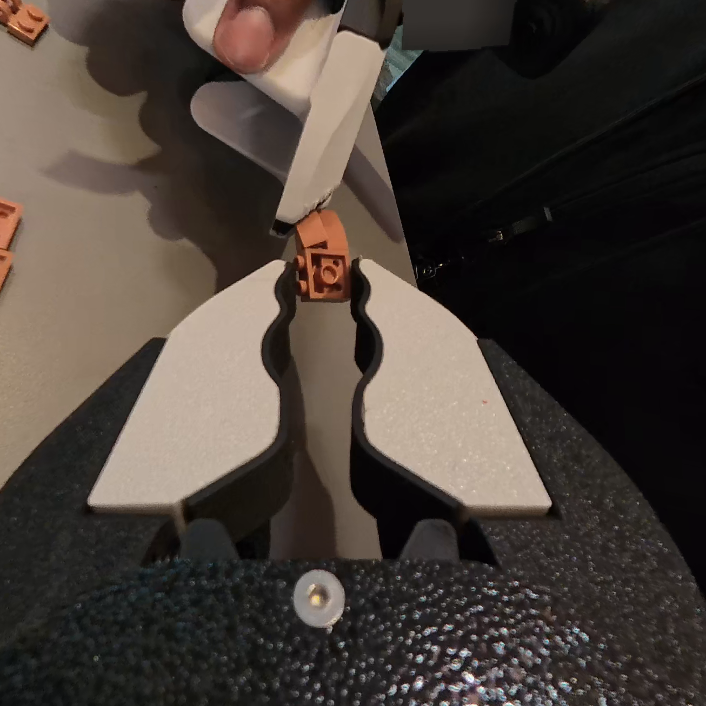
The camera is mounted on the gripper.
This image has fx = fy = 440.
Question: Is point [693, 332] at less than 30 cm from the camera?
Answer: yes

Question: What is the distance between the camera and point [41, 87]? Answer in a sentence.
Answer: The depth of point [41, 87] is 13.7 cm.

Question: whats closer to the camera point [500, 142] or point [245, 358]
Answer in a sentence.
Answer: Of point [245, 358] and point [500, 142], the one nearer the lens is point [245, 358].

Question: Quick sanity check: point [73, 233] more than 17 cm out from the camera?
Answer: no

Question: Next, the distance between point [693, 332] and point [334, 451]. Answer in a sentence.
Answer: The segment joining point [693, 332] and point [334, 451] has a length of 15.6 cm.

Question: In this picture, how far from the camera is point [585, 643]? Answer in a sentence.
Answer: Relative to the camera, point [585, 643] sits at a depth of 5.2 cm.

